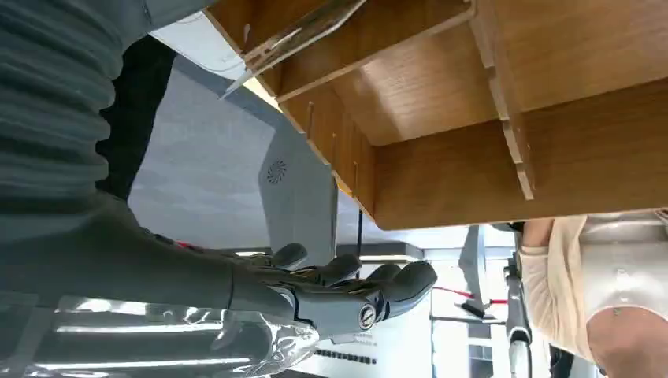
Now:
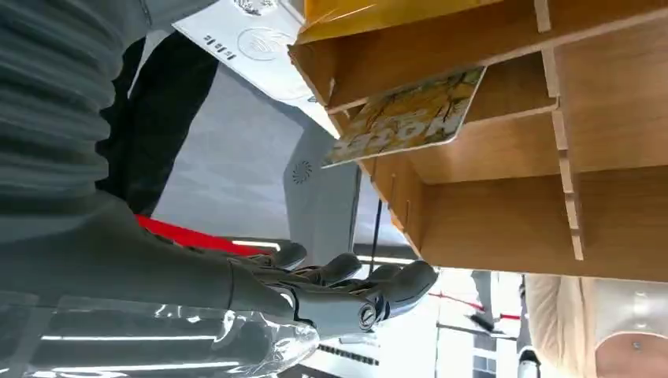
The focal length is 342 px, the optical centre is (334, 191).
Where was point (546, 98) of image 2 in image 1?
[461, 4]
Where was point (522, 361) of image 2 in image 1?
[513, 342]
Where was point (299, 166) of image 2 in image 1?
[273, 167]
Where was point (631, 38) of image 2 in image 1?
out of view
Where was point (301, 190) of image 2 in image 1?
[276, 191]
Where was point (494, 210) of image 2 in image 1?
[444, 164]
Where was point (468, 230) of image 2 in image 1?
[419, 188]
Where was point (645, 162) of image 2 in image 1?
[587, 92]
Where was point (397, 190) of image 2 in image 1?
[340, 151]
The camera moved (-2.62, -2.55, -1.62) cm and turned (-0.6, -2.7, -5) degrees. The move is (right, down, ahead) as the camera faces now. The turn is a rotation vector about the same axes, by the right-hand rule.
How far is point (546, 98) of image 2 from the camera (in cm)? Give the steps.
Match in image 1: (461, 4)
Lens distortion: small
With the camera's turn undone = (461, 4) rotated by (0.6, 2.7, 5) degrees = (497, 8)
Disparity in y = 8 - 98 = -90 px
Pixels from centre = 8 - 191 = -183 px
Depth = (focal length × move down - pixels from centre × move ahead) / disparity = (342 × (-2.55) - (-183) × (-1.62)) / (-90) = (-872.1 - 296.46) / (-90) = -1168.56 / (-90) = 13.0 cm
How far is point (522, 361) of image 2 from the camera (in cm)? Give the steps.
Match in image 1: (513, 342)
Lens distortion: small
With the camera's turn undone = (513, 342) rotated by (0.6, 2.7, 5) degrees = (519, 358)
Disparity in x = 519 - 522 = -3 px, too small to triangulate
Depth by eye ≈ 156.5 cm
